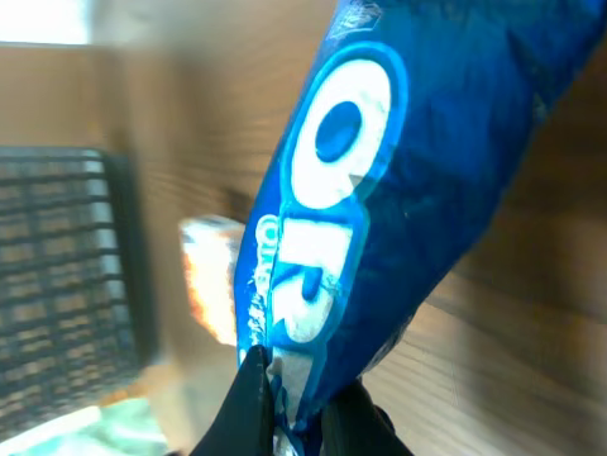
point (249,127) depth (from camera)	23.3 centimetres
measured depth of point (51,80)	83.2 centimetres
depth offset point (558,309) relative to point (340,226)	3.6 centimetres
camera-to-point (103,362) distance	55.0 centimetres
